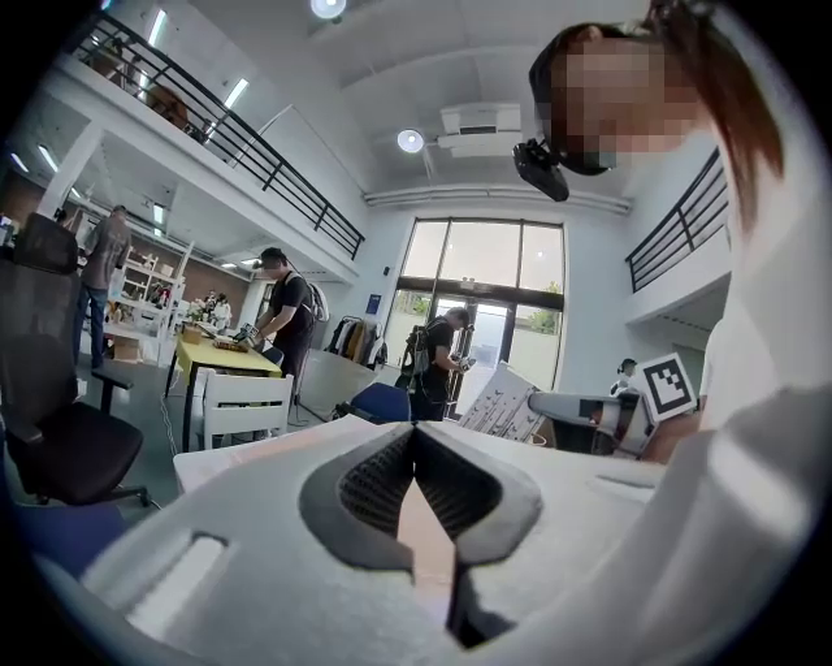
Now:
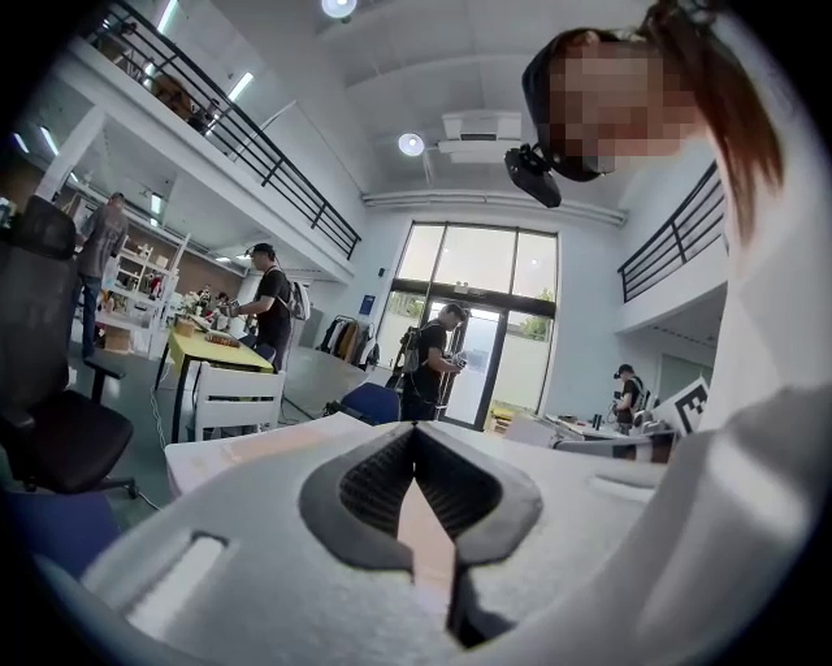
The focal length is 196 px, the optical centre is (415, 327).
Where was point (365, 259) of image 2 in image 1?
[370, 258]
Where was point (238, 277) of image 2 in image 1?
[244, 282]
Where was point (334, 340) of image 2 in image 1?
[342, 340]
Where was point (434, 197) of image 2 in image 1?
[436, 193]
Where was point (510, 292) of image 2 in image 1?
[517, 285]
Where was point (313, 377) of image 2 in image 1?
[324, 379]
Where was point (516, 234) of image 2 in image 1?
[521, 227]
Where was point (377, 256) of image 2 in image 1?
[381, 255]
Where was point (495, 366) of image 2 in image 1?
[505, 361]
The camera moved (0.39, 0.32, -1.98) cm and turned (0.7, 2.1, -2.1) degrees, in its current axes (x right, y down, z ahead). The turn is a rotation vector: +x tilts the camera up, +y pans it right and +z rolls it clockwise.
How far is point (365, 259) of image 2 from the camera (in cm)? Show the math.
Same point in image 1: (370, 258)
Lens distortion: small
With the camera's turn undone = (370, 258) rotated by (-0.7, -2.1, 2.1) degrees = (365, 258)
Parallax in y = 258 - 259 = -1 px, too small to triangulate
Depth by eye ≈ 465.1 cm
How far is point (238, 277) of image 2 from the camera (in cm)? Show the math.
Same point in image 1: (244, 282)
Lens distortion: too large to triangulate
Depth by eye ≈ 538.5 cm
